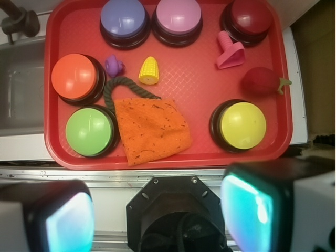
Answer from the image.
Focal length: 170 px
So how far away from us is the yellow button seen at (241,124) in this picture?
Roughly 25.5 centimetres
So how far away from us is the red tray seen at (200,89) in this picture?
Roughly 29.3 centimetres
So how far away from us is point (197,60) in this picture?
Roughly 29.5 centimetres
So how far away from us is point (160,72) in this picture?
Roughly 29.3 centimetres
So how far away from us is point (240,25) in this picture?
Roughly 26.5 centimetres
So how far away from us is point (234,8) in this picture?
Roughly 26.5 centimetres
